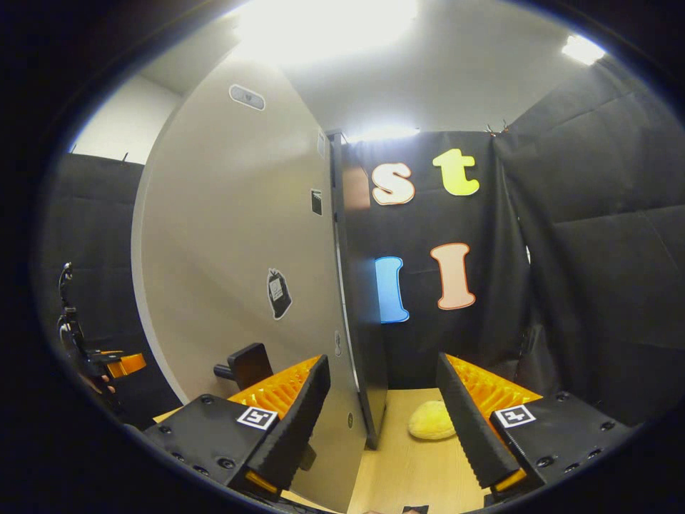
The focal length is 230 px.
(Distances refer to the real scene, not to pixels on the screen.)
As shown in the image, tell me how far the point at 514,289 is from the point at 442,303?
1.029 ft

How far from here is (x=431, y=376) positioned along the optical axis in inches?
31.67

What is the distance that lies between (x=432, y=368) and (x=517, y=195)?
91.1cm

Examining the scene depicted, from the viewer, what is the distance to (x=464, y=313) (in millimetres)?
814

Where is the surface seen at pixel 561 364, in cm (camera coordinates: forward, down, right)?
(39.5, 40.8, 69.5)

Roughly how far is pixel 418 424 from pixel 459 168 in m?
1.14

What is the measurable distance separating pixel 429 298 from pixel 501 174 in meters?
0.74

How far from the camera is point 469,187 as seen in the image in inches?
33.86

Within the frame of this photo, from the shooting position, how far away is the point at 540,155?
0.50m

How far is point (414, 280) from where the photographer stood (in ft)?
2.87

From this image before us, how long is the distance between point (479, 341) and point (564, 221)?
660 millimetres

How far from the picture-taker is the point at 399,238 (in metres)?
0.91

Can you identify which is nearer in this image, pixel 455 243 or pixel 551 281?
pixel 551 281

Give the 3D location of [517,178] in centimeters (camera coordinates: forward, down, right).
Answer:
(67.3, -37.7, 69.4)

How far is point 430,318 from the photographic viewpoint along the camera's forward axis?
842mm

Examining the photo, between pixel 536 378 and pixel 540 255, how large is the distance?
537mm

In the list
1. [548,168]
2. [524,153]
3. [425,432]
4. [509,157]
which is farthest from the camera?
[509,157]

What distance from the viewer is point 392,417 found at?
1.952 feet

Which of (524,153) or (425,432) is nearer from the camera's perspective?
(425,432)

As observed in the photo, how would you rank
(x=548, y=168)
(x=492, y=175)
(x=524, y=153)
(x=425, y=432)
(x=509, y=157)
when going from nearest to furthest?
(x=425, y=432)
(x=548, y=168)
(x=524, y=153)
(x=509, y=157)
(x=492, y=175)

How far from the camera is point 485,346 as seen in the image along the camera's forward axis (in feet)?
2.50

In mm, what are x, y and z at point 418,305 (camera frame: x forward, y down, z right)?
(859, 225, 302)

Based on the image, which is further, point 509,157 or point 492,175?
point 492,175
